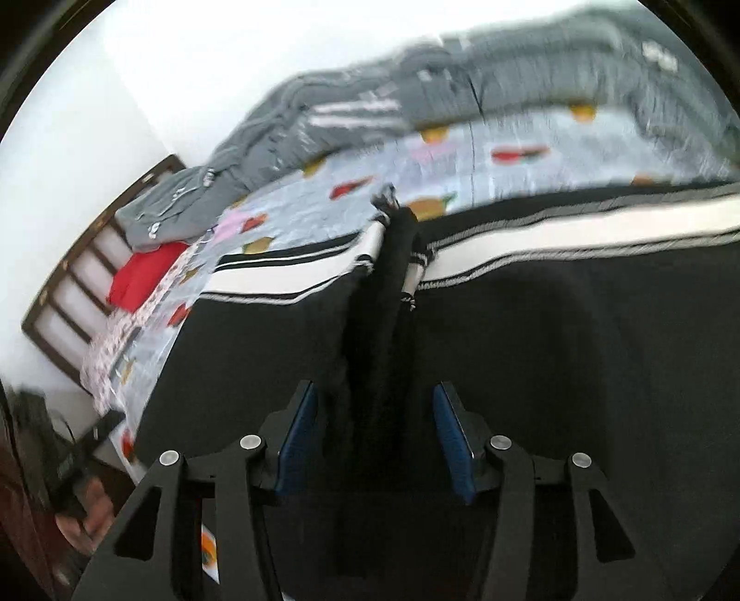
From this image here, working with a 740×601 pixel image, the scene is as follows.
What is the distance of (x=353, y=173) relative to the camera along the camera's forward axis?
424mm

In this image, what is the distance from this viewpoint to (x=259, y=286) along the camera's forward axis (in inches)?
9.13

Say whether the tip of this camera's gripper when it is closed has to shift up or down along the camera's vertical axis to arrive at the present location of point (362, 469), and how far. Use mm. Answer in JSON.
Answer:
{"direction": "down", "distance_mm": 35}

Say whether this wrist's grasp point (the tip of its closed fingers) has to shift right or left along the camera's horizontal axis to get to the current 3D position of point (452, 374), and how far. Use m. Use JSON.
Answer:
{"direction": "right", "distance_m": 0.037}

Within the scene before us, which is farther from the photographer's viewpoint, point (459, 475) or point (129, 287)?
point (129, 287)

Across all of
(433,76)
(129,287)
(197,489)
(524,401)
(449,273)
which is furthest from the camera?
(129,287)

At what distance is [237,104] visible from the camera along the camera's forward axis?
2.281 ft

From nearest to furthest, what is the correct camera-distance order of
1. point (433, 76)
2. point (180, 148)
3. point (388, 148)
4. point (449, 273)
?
point (449, 273) < point (433, 76) < point (388, 148) < point (180, 148)

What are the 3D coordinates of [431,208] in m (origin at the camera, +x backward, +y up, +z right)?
(-0.261, 0.104, 0.056)

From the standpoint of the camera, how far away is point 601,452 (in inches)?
3.16

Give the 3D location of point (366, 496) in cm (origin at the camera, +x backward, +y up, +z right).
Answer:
(-11.4, -8.4, -0.4)

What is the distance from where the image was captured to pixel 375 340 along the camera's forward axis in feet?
0.47

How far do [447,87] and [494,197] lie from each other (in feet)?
0.79

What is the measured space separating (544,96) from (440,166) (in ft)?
0.71

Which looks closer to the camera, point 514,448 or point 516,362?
point 514,448

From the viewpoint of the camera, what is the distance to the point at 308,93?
0.42m

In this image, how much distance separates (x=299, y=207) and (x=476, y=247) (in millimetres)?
357

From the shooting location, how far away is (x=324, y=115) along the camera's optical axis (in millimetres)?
412

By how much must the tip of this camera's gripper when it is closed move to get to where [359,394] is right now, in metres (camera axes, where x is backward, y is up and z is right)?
(-0.005, -0.001, -0.008)

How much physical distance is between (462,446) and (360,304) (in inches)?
3.51

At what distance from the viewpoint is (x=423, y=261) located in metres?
0.18

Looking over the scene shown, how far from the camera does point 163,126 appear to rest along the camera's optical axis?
30.93 inches

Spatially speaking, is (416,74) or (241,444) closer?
(241,444)

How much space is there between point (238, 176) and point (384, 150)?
0.43 meters

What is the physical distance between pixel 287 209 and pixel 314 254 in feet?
0.96

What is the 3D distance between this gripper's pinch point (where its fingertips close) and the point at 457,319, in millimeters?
59

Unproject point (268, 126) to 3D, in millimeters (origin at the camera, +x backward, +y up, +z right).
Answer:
(-523, 435, -242)
